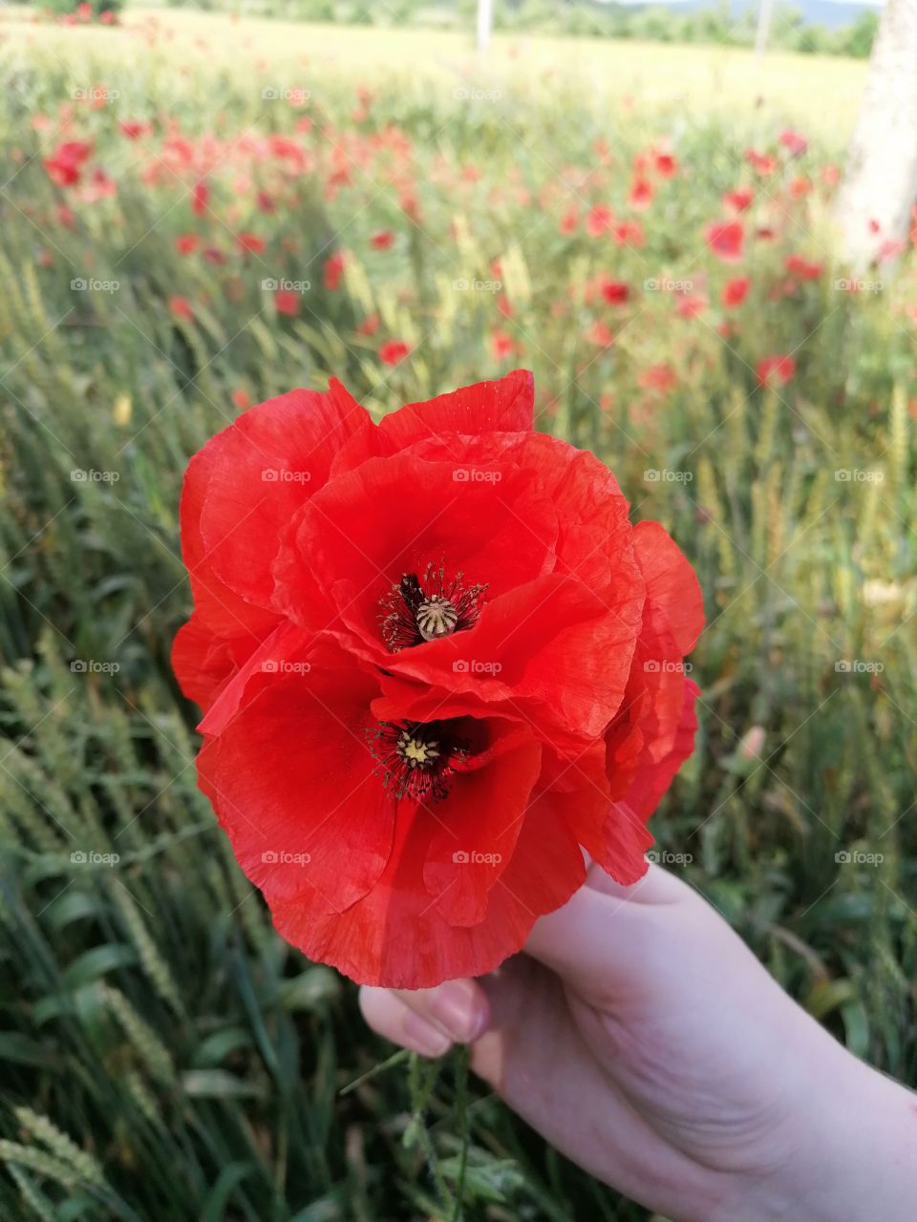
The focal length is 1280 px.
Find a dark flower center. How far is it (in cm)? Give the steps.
Pixel: (428, 607)
Opposite edges: (382, 623), (485, 588)
Size in pixels = √((485 - 382)² + (623 - 588)²) = 109 px
Real size ≈ 2.4 cm
Distance from the camera = focal length × real size / size in pixels = 1280 × 2.4 / 109 = 28.2 cm
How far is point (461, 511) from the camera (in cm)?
27.5
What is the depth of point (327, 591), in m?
0.253
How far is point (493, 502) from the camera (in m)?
0.270
